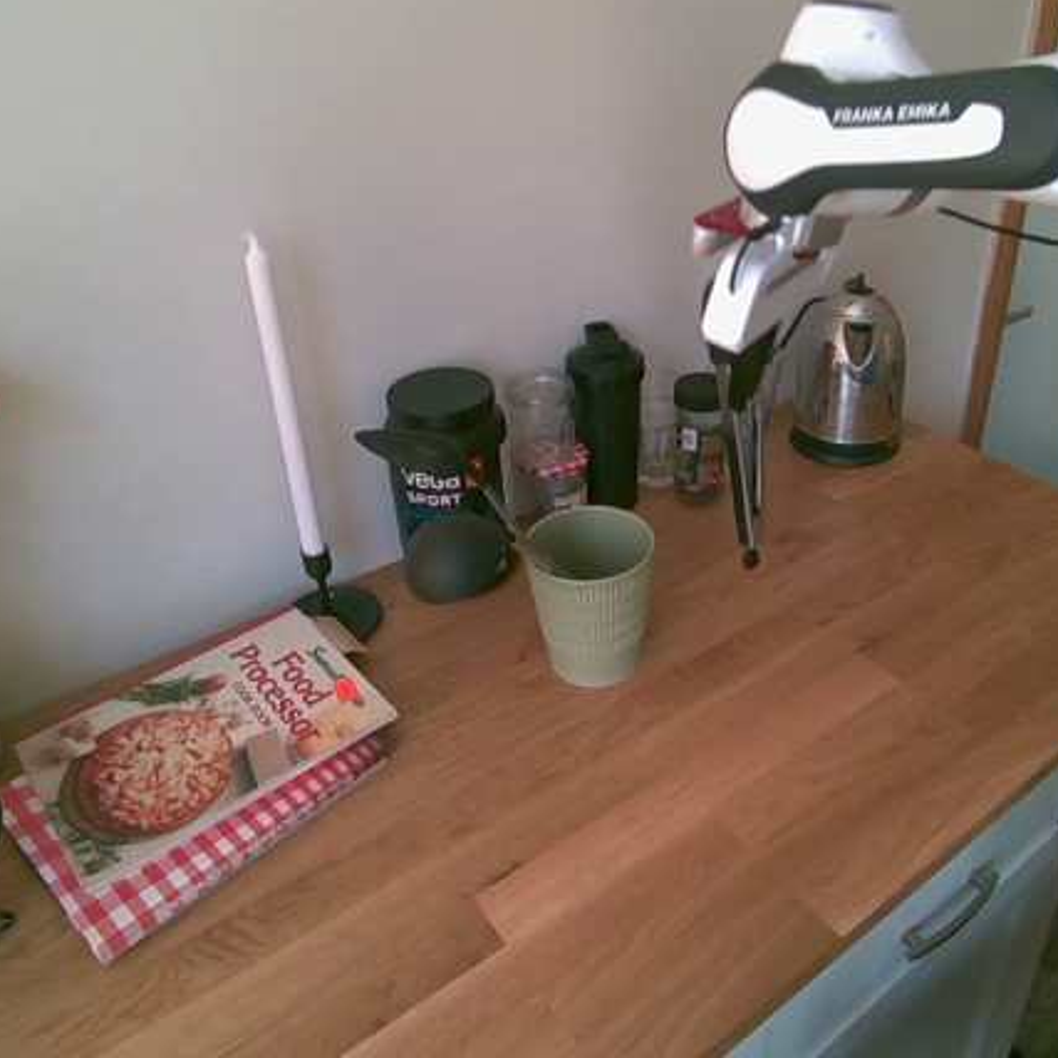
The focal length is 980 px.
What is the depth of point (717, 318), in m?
0.772
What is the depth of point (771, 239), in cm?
77.9
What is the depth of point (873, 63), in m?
0.690
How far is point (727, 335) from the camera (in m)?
0.773
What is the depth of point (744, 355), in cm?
86.8
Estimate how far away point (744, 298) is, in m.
0.756
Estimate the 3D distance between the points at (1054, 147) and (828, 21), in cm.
26.7
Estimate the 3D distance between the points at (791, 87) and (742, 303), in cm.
18.1
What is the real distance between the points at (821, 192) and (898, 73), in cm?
13.3
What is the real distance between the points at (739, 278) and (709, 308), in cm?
3.5
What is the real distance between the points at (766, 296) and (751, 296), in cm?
3.5
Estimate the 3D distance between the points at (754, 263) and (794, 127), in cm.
14.9
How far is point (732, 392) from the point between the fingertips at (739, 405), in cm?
1.9
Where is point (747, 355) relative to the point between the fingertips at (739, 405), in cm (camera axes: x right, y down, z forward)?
0.1, -4.1, -4.6
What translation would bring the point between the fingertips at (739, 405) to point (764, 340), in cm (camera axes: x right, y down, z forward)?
1.4, -5.3, -5.8
